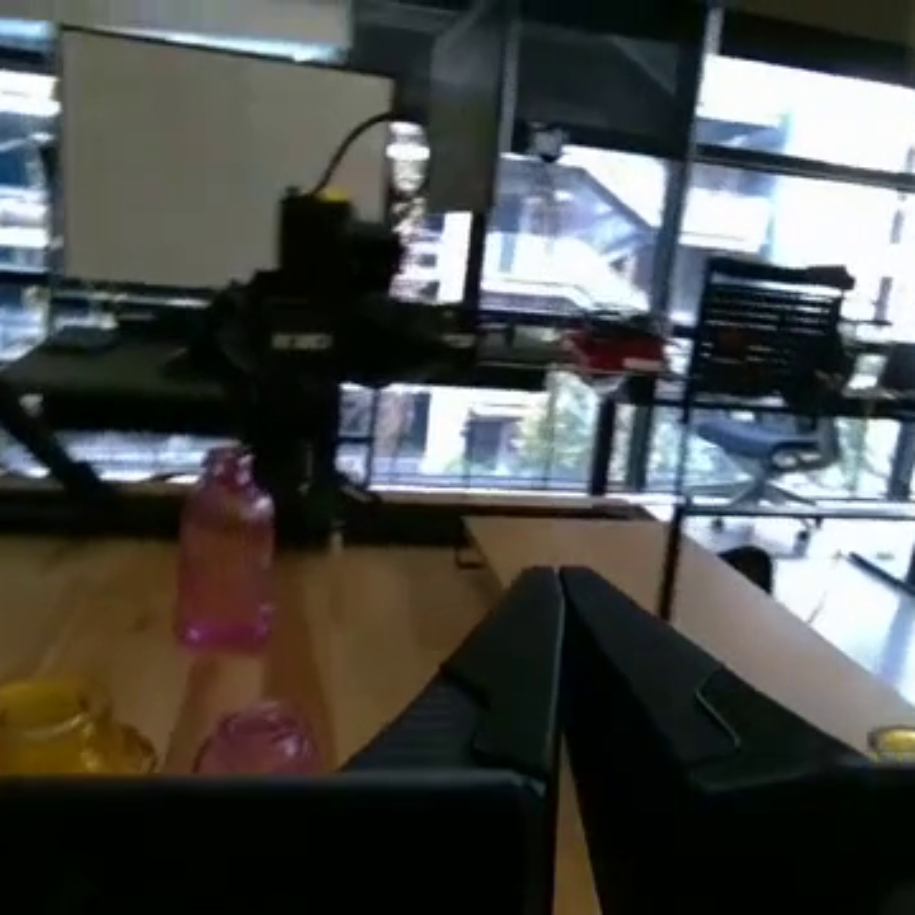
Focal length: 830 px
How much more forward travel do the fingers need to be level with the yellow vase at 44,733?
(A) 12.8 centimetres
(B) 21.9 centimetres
A
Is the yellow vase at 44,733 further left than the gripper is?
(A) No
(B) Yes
B
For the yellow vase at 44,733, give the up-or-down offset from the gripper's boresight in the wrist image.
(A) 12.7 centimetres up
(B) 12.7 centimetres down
B
